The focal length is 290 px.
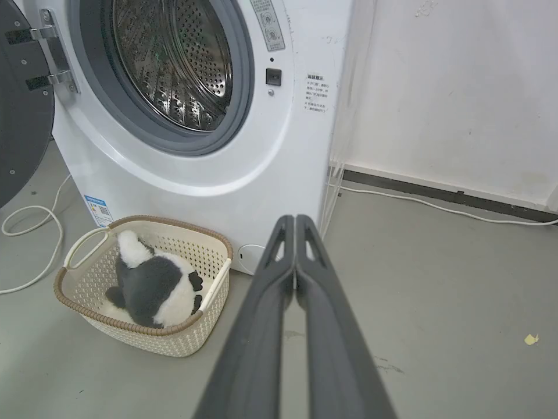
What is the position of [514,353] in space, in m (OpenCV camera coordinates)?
(0.502, 0.307, 0.577)

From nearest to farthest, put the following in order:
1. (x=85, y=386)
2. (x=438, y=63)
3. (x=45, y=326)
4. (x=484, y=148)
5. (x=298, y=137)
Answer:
(x=298, y=137)
(x=85, y=386)
(x=45, y=326)
(x=438, y=63)
(x=484, y=148)

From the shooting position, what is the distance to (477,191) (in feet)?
2.975

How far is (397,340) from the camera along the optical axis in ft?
1.980

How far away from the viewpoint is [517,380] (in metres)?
0.536

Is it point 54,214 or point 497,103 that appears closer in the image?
point 497,103

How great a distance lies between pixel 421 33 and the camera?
717mm

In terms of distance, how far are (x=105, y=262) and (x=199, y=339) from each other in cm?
27.9

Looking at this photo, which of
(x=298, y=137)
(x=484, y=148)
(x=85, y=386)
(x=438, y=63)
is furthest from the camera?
(x=484, y=148)

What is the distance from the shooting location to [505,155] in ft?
2.684

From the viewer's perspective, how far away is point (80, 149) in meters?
0.624

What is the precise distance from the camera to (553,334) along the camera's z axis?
0.605 m

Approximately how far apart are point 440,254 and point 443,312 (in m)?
0.194

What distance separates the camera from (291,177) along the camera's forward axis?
470mm

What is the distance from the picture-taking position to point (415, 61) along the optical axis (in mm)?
758

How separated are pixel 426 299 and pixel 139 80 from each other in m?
0.813

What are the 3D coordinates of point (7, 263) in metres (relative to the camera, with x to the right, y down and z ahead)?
(-0.705, 0.141, 0.738)

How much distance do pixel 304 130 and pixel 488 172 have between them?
2.525ft

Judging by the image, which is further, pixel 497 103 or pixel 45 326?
pixel 497 103

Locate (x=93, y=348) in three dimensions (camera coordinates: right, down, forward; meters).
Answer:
(-0.374, 0.280, 0.579)

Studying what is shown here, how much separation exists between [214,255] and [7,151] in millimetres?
414

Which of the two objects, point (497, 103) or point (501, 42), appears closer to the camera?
point (501, 42)

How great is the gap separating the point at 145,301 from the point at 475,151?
96.7 centimetres
